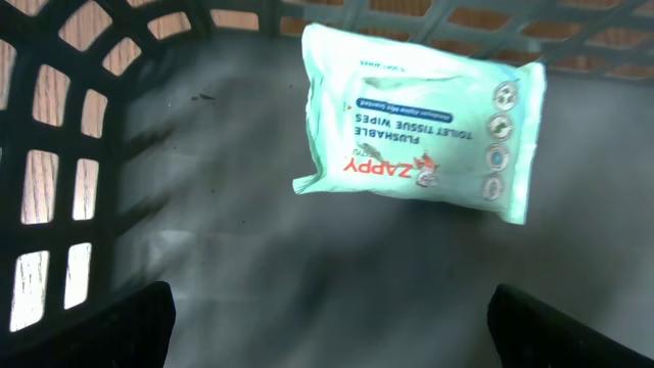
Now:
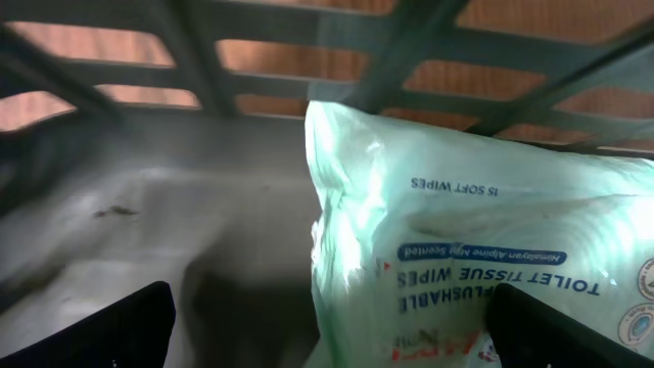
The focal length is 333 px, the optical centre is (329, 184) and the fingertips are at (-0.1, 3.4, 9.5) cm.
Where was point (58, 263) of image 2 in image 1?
[169, 128]
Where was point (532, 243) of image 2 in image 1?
[431, 105]
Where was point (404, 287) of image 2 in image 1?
[359, 122]
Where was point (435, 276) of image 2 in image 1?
[380, 122]
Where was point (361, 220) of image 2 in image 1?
[333, 81]
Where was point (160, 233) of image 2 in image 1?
[228, 111]
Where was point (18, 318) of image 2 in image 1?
[149, 157]
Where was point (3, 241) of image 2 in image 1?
[141, 112]
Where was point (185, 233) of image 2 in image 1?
[242, 111]
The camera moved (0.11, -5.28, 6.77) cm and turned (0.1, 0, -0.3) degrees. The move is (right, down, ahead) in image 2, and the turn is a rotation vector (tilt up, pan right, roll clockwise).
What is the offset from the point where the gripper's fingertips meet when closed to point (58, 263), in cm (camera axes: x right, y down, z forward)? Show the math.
Match in image 1: (169, 128)
Lens distortion: small
Corrected for the turn = (169, 128) rotated by (-0.1, 0, 0.3) degrees = (169, 128)
Shift in y = 128 - 263 = -135 px
Pixels from centre = 128 - 184 = -56 px
Depth = (focal length * move down - pixels from centre * move ahead) / shift = (333 * (-5.28) - (-56) * 6.77) / (-135) = (-1758.24 - (-379.12)) / (-135) = -1379.12 / (-135) = 10.2 cm
Right of the camera = (x - centre x) * depth / focal length = (58 - 329) * 10.2 / 333 = -8.3 cm
Down from the camera = (y - centre y) * depth / focal length = (263 - 184) * 10.2 / 333 = 2.4 cm
From the fingertips = (right, down, depth) - fingertips = (-8.3, 2.4, 10.2) - (-0.1, 3.4, 9.5) = (-8.2, -1.0, 0.7) cm
Would closing now pinch that exact spot? no
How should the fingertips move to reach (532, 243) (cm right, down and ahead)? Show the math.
Match in image 1: (431, 105)
Lens distortion: small
Corrected for the turn = (431, 105) rotated by (-0.1, 0, 0.3) degrees = (431, 106)
Shift in y = 106 - 243 = -137 px
Pixels from centre = 106 - 184 = -78 px
Depth = (focal length * move down - pixels from centre * move ahead) / shift = (333 * (-5.28) - (-78) * 6.77) / (-137) = (-1758.24 - (-528.06)) / (-137) = -1230.18 / (-137) = 9.0 cm
Right of the camera = (x - centre x) * depth / focal length = (532 - 329) * 9.0 / 333 = 5.5 cm
Down from the camera = (y - centre y) * depth / focal length = (243 - 184) * 9.0 / 333 = 1.6 cm
From the fingertips = (right, down, depth) - fingertips = (5.5, 1.6, 9.0) - (-0.1, 3.4, 9.5) = (5.6, -1.8, -0.5) cm
Would closing now pinch that exact spot? no
